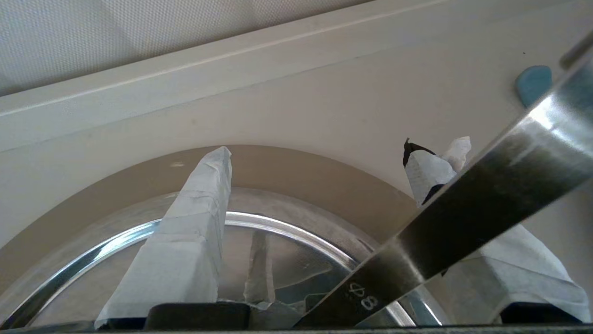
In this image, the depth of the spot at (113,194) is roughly 18.4 centimetres.
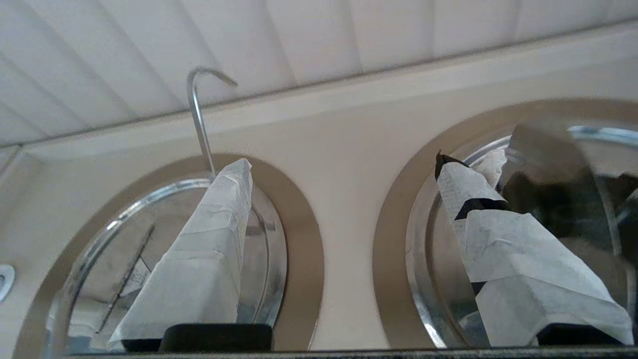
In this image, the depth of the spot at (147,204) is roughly 38.2 centimetres.
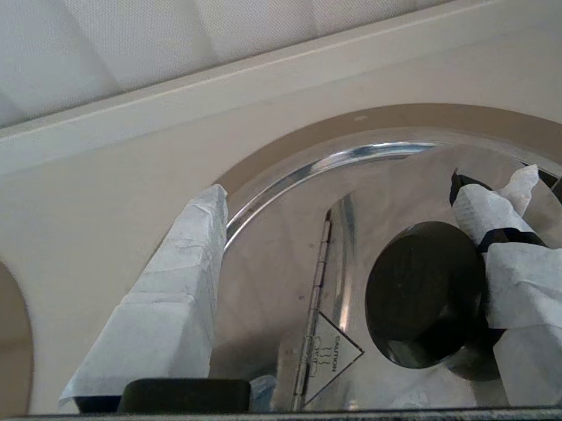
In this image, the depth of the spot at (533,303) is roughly 7.0 centimetres.
